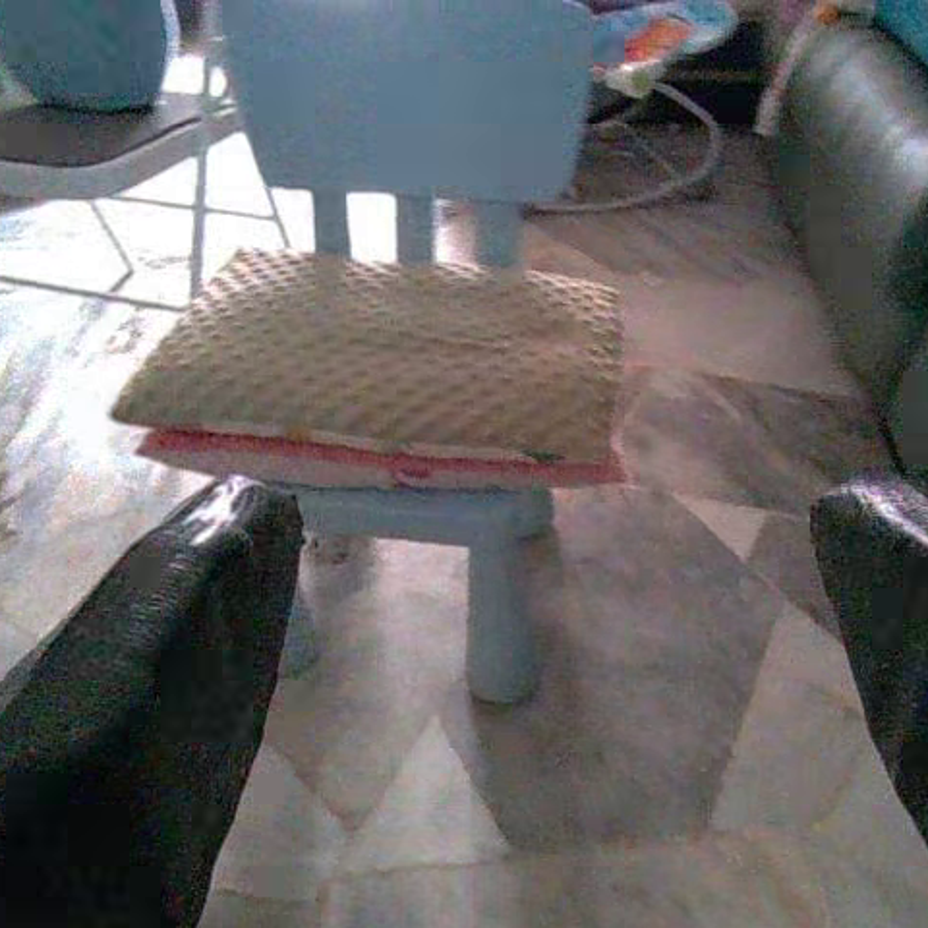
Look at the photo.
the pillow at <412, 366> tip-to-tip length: 40.2 cm
